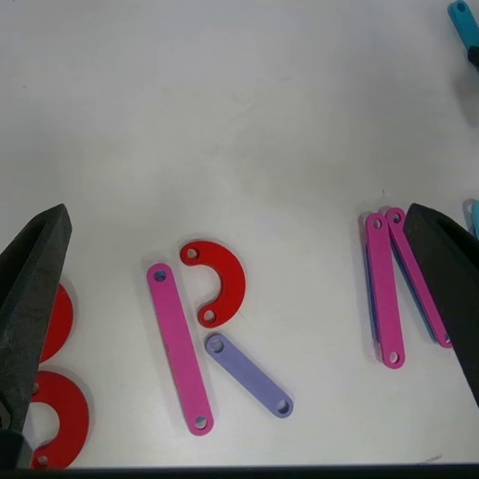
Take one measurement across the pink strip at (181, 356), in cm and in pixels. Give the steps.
Physical span: about 13.1 cm
Edge pixels: (156, 264), (202, 434)
Span in pixels = sqrt((202 - 156)^2 + (434 - 264)^2) = 176 px
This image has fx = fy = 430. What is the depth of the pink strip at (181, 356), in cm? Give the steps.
Distance = focal length * physical span / span in pixels = 430 * 13.1 / 176 = 32.0 cm
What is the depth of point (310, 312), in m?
0.355
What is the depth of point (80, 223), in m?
0.330
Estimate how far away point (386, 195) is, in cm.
38.4
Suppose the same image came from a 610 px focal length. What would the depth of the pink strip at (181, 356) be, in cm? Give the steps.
Distance = focal length * physical span / span in pixels = 610 * 13.1 / 176 = 45.4 cm
